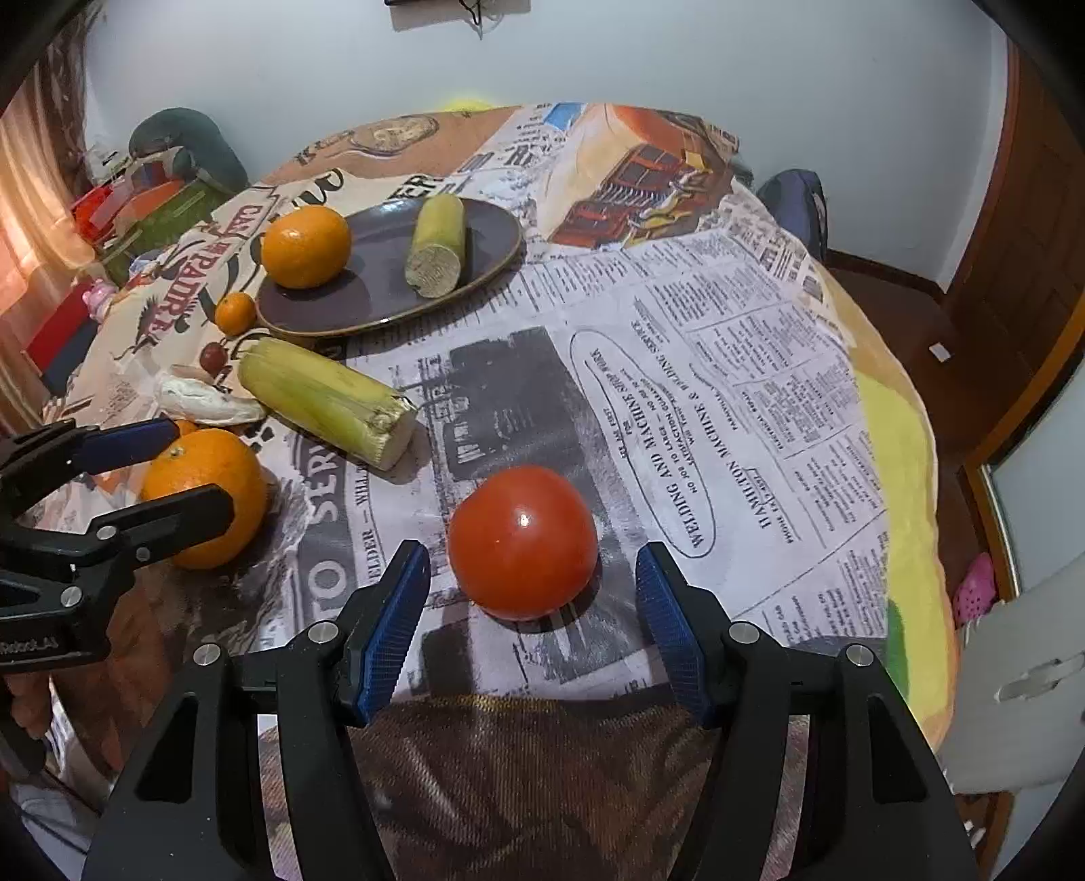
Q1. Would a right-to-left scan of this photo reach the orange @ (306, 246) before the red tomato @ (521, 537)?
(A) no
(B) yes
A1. A

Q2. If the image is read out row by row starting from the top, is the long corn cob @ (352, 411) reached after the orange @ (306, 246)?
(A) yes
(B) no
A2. A

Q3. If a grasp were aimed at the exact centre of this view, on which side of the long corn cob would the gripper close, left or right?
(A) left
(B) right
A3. B

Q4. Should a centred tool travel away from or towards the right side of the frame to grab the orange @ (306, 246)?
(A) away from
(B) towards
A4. A

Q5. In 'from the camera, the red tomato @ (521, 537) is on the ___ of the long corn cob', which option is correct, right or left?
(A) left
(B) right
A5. B

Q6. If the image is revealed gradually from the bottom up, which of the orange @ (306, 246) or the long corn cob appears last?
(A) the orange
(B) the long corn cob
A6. A

